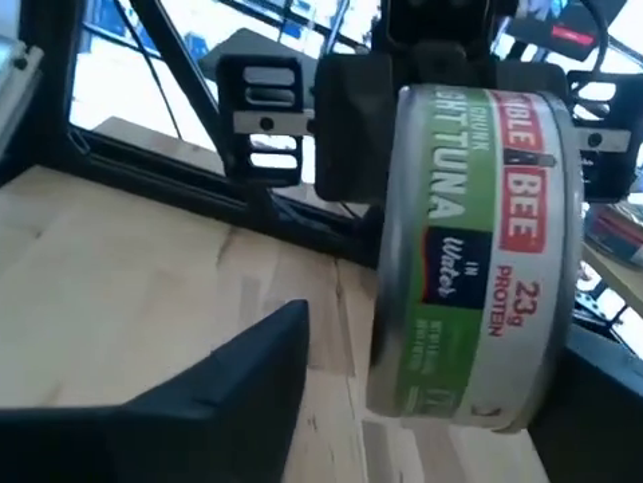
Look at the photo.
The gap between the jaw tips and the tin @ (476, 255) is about 4.0cm.
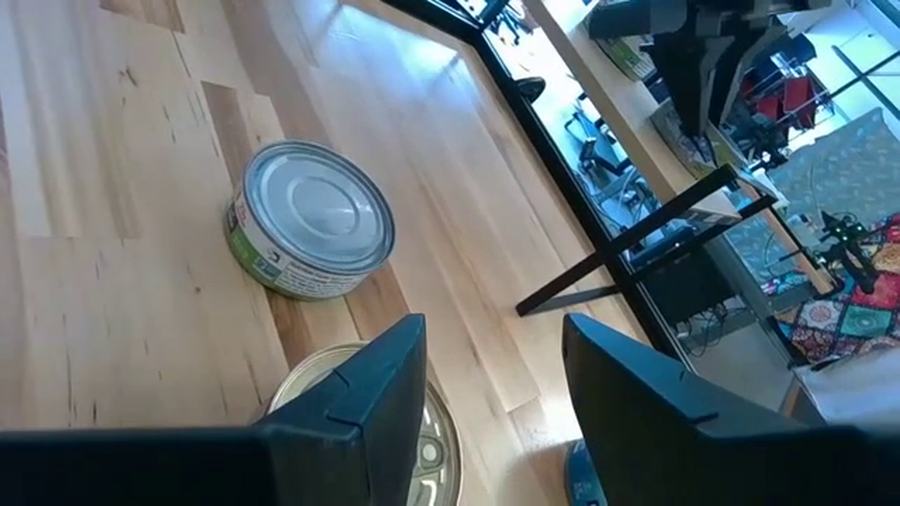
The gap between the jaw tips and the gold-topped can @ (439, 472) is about 10.8cm.
